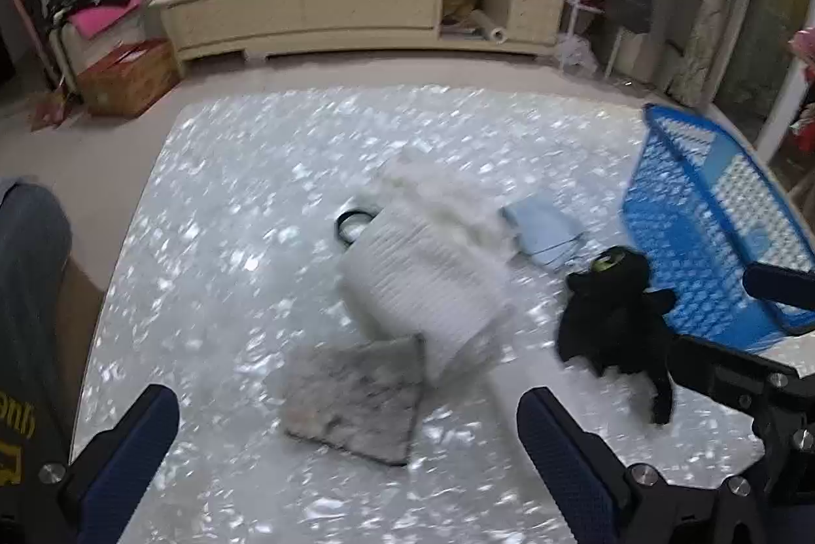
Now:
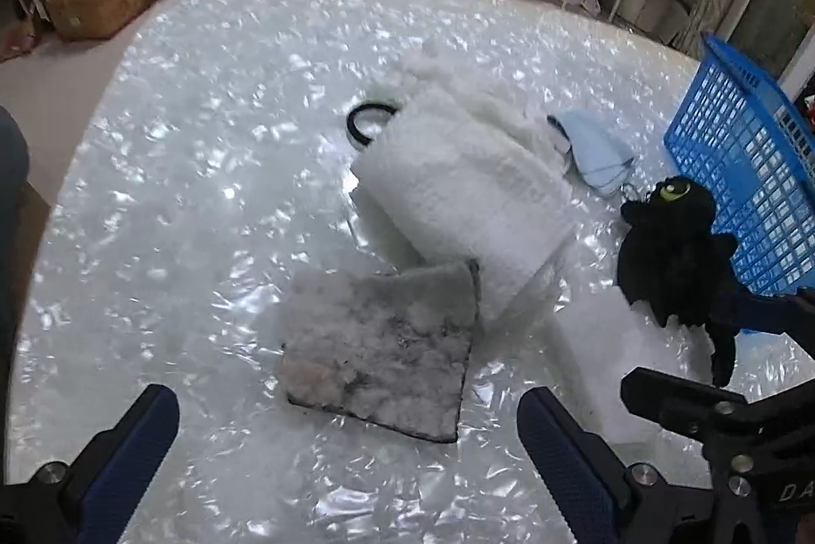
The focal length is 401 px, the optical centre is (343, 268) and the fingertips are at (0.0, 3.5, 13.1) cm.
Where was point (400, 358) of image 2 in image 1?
[366, 405]
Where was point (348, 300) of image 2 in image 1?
[330, 365]
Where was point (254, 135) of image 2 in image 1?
[265, 238]
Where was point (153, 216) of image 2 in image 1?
[189, 302]
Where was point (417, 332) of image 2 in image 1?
[379, 387]
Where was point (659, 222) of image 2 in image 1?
[595, 289]
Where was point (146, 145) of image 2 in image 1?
[181, 243]
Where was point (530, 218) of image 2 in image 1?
[469, 300]
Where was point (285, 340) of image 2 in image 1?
[286, 393]
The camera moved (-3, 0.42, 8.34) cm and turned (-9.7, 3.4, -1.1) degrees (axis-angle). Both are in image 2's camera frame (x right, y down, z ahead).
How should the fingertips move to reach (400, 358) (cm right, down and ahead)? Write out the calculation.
Same point in image 1: (366, 405)
Lens distortion: small
Corrected for the turn = (366, 405) rotated by (9.7, -3.4, 1.1) degrees = (340, 333)
Shift in x = 340 - 400 = -60 px
Pixels from centre = 340 - 343 = -3 px
Depth = (focal length * move right - pixels from centre * move ahead) / shift = (401 * (-3) - (-3) * 8.34) / (-60) = (-1203 - (-25.02)) / (-60) = -1177.98 / (-60) = 19.6 cm
Right of the camera = (x - centre x) * depth / focal length = (400 - 343) * 19.6 / 401 = 2.8 cm
Down from the camera = (y - centre y) * depth / focal length = (358 - 268) * 19.6 / 401 = 4.4 cm
From the fingertips = (right, down, depth) - fingertips = (2.8, 4.4, 19.6) - (0.0, 3.5, 13.1) = (2.8, 0.9, 6.5) cm
Would the fingertips close on that exact spot? no
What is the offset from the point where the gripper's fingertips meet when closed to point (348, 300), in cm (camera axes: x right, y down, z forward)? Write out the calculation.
Same point in image 1: (330, 365)
Lens distortion: small
Corrected for the turn = (330, 365) rotated by (9.7, -3.4, 1.1) degrees = (306, 295)
Shift in x = 306 - 348 = -42 px
Pixels from centre = 306 - 343 = -37 px
Depth = (focal length * move right - pixels from centre * move ahead) / shift = (401 * (-3) - (-37) * 8.34) / (-42) = (-1203 - (-308.58)) / (-42) = -894.42 / (-42) = 21.3 cm
Right of the camera = (x - centre x) * depth / focal length = (348 - 343) * 21.3 / 401 = 0.3 cm
Down from the camera = (y - centre y) * depth / focal length = (300 - 268) * 21.3 / 401 = 1.7 cm
From the fingertips = (right, down, depth) - fingertips = (0.3, 1.7, 21.3) - (0.0, 3.5, 13.1) = (0.3, -1.8, 8.2) cm
Would the fingertips close on that exact spot? no
